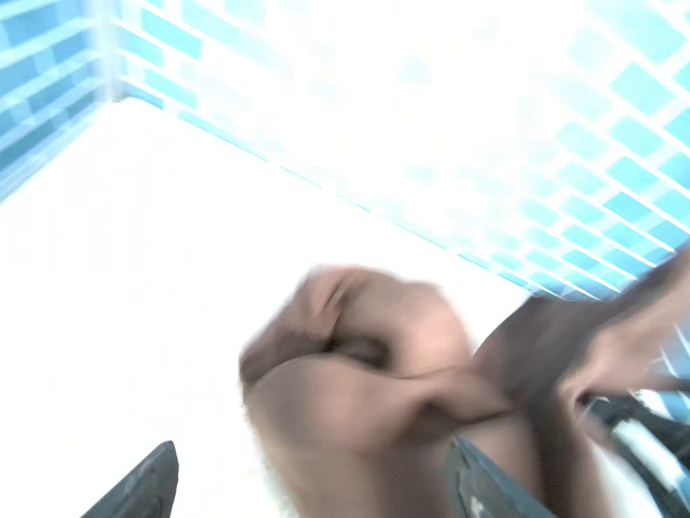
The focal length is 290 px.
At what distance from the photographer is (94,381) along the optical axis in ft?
0.84

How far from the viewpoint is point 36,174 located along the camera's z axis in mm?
339

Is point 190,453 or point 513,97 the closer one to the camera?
point 190,453

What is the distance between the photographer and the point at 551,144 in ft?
1.83

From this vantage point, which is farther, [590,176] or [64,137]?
[590,176]

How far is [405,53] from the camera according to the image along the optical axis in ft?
1.54

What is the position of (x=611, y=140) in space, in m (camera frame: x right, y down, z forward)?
(0.431, -0.178, 0.548)

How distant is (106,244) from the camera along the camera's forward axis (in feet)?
1.09

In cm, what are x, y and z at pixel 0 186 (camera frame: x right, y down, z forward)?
(-46.0, -9.3, 34.2)

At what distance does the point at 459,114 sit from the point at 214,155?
1.407ft

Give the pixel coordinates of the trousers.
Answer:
(355, 380)

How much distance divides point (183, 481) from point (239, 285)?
21.6cm

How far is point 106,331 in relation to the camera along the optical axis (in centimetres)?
28.3

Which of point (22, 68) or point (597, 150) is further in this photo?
point (597, 150)

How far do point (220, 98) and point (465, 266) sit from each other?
608 mm

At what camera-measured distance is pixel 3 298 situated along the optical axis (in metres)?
0.25

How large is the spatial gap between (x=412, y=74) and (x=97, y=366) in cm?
56.0

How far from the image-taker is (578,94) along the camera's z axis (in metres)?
0.50
